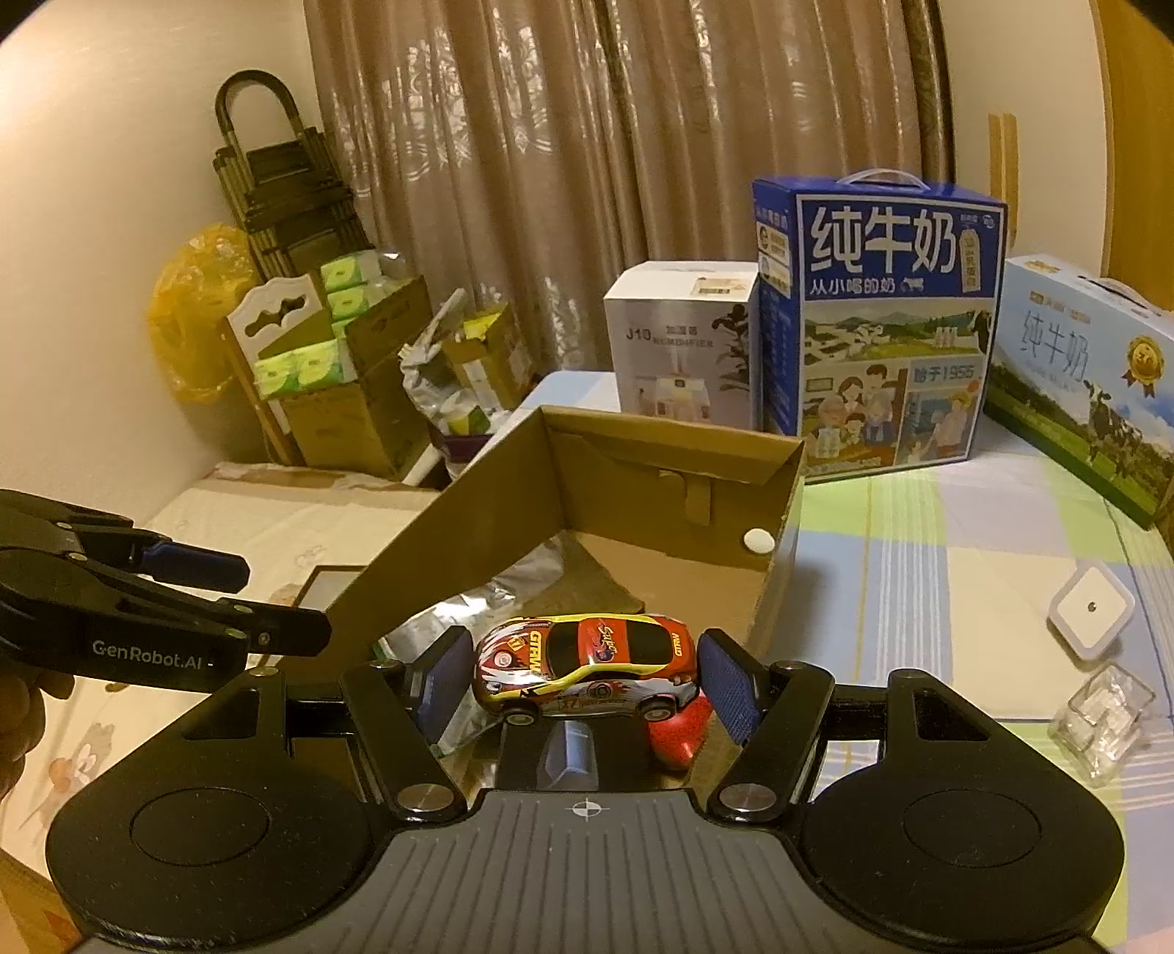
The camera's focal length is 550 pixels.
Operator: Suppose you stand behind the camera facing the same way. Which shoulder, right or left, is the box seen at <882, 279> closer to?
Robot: right
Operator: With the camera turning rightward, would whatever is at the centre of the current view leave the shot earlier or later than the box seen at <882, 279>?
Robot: earlier
